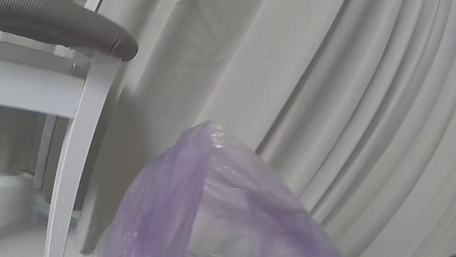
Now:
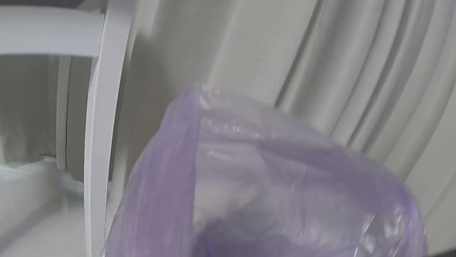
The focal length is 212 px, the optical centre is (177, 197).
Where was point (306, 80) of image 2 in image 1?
[277, 150]
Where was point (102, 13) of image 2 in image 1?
[83, 78]
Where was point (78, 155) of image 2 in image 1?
[54, 180]
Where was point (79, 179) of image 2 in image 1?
[51, 203]
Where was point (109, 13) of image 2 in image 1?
[89, 79]
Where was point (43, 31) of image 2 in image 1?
[27, 87]
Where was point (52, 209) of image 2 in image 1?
[20, 227]
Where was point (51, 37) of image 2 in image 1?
[34, 93]
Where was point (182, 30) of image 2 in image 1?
[168, 88]
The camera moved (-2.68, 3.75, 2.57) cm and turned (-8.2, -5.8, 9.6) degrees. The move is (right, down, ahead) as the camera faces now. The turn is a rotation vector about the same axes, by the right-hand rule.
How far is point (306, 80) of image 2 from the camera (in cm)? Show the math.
Match in image 1: (277, 150)
Lens distortion: too large to triangulate
Depth ≈ 33.0 cm
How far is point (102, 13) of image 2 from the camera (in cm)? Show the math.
Match in image 1: (83, 78)
Lens distortion: too large to triangulate
Depth ≈ 14.2 cm
